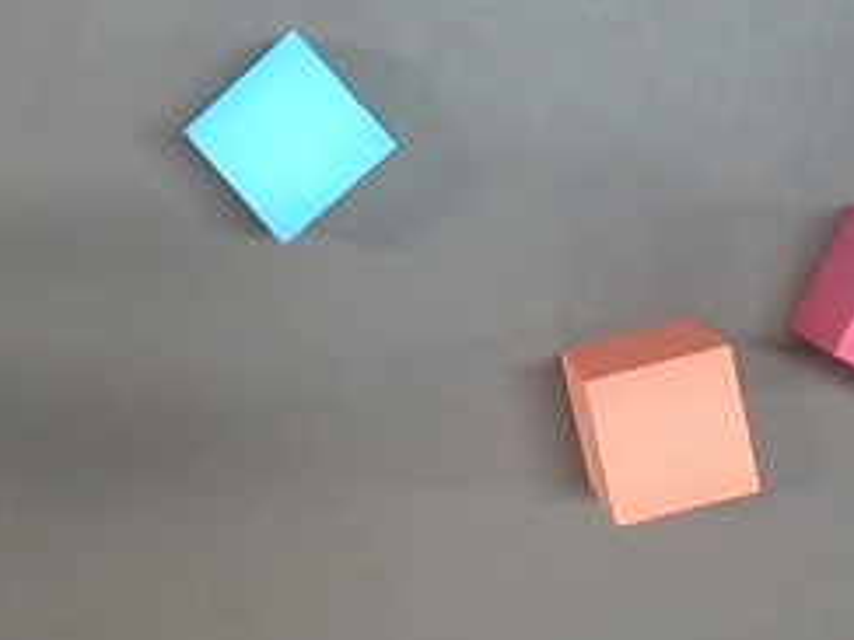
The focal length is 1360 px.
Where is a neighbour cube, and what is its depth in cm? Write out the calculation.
Pixel: (659, 403)
Edge pixels: (639, 335), (684, 507)
Apparent size = √((684 − 639)² + (507 − 335)²) = 178 px
Real size ≈ 7.2 cm
Distance from the camera = focal length × real size / apparent size = 1360 × 7.2 / 178 = 55.0 cm
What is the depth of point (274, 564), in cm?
60.7
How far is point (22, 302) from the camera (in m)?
0.592
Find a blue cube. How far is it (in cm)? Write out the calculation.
Pixel: (285, 138)
Edge pixels: (239, 82), (342, 196)
Apparent size = √((342 − 239)² + (196 − 82)²) = 154 px
Real size ≈ 6.0 cm
Distance from the camera = focal length × real size / apparent size = 1360 × 6.0 / 154 = 53.0 cm
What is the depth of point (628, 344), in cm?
57.5
